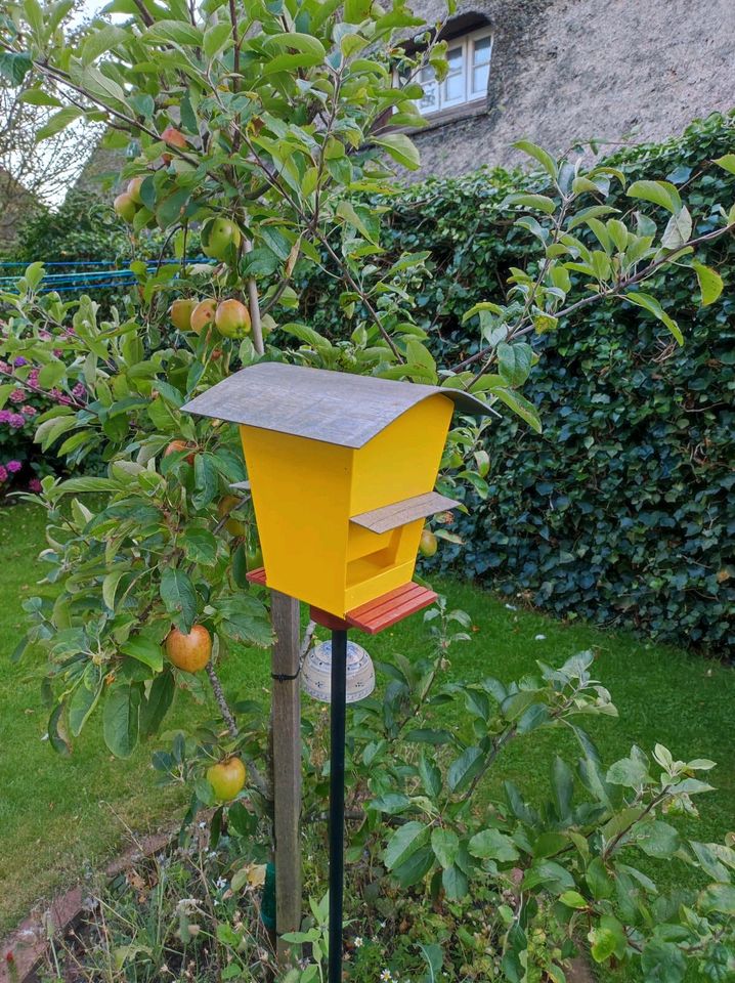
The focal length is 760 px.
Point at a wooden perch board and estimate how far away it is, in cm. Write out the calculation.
Location: (403, 512)
Edges: (355, 524), (452, 499)
Apparent size = sqrt((452 - 355)^2 + (524 - 499)^2) = 100 px
Actual size ≈ 10.6 cm
Depth = focal length * actual size / apparent size = 760 * 10.6 / 100 = 80.6 cm
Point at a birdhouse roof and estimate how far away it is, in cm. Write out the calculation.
Location: (317, 401)
Edges: (185, 404), (492, 411)
Apparent size = sqrt((492 - 185)^2 + (411 - 404)^2) = 307 px
Actual size ≈ 30.7 cm
Depth = focal length * actual size / apparent size = 760 * 30.7 / 307 = 76.0 cm
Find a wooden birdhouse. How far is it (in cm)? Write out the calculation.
Location: (340, 479)
Edges: (294, 366), (395, 617)
Apparent size = sqrt((395 - 294)^2 + (617 - 366)^2) = 271 px
Actual size ≈ 29.0 cm
Depth = focal length * actual size / apparent size = 760 * 29.0 / 271 = 81.3 cm
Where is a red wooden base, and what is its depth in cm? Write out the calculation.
Location: (370, 611)
Edges: (251, 583), (431, 603)
Apparent size = sqrt((431 - 251)^2 + (603 - 583)^2) = 181 px
Actual size ≈ 20.1 cm
Depth = focal length * actual size / apparent size = 760 * 20.1 / 181 = 84.4 cm
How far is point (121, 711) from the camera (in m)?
0.851
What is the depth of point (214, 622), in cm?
93.3
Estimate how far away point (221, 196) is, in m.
0.989
